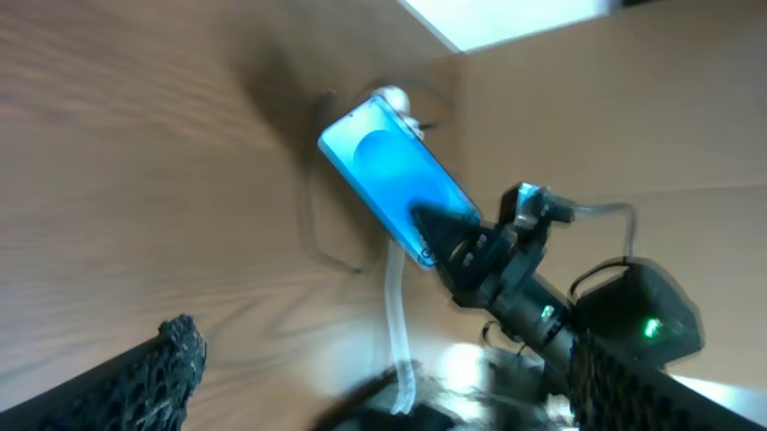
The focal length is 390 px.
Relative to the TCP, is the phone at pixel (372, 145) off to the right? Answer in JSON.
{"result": false}
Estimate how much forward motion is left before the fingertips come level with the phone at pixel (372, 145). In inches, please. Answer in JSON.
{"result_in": 11}
